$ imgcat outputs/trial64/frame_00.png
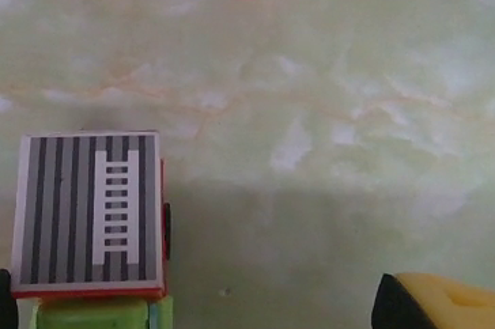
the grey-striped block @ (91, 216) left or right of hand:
left
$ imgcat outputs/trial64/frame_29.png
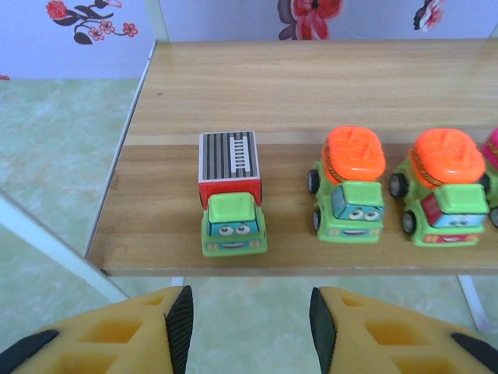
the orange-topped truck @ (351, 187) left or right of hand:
right
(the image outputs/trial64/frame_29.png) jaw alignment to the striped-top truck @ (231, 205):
left 0.4 inches / up 0.1 inches
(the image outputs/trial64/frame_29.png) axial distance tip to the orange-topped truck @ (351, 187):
1.9 inches
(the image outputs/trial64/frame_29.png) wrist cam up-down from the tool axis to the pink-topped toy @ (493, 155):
up 0.5 inches
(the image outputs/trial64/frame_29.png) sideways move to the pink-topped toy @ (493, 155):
right 4.7 inches
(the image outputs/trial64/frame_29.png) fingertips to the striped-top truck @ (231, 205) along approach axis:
1.6 inches
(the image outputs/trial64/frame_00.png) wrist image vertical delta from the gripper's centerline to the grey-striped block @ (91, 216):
up 0.3 inches
